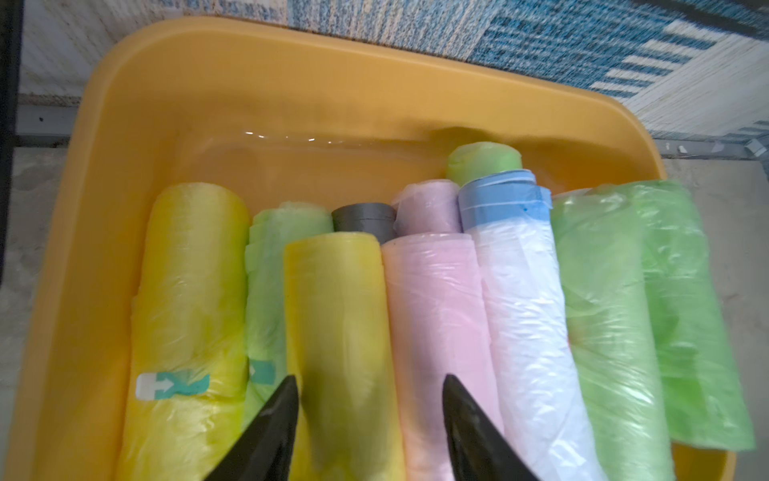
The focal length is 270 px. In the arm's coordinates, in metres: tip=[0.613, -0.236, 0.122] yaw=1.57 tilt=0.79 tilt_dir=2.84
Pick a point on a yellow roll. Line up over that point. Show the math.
Yellow roll: at (341, 324)
Where the gripper would land: (372, 385)
Gap right in the picture ≈ -0.012 m
Gap up in the picture ≈ 0.020 m
Picture right, in the arm's axes = (cos(yaw), sin(yaw)) = (cos(1.57), sin(1.57)) = (0.001, 1.000)
Picture up, in the arm's axes = (-sin(yaw), cos(yaw)) = (-1.000, 0.001)
Move = gap right · picture right + gap up · picture up = -0.012 · (0.001, 1.000) + 0.020 · (-1.000, 0.001) = (-0.020, -0.012) m
Target = tip + move = (0.613, -0.236) + (-0.020, -0.012) = (0.593, -0.248) m
Distance to move = √((-0.020)² + (-0.012)²) = 0.023 m
Lined up already (within 0.02 m)? 0.023 ≥ 0.02, so no
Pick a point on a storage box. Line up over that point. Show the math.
Storage box: at (166, 83)
Where the gripper would land: (372, 385)
Gap right in the picture ≈ -0.094 m
Gap up in the picture ≈ 0.125 m
Picture right, in the arm's axes = (cos(yaw), sin(yaw)) = (cos(1.57), sin(1.57)) = (0.001, 1.000)
Picture up, in the arm's axes = (-sin(yaw), cos(yaw)) = (-1.000, 0.001)
Move = gap right · picture right + gap up · picture up = -0.094 · (0.001, 1.000) + 0.125 · (-1.000, 0.001) = (-0.125, -0.094) m
Target = tip + move = (0.613, -0.236) + (-0.125, -0.094) = (0.488, -0.330) m
Distance to move = √((-0.125)² + (-0.094)²) = 0.156 m
Lined up already (within 0.02 m)? 0.156 ≥ 0.02, so no
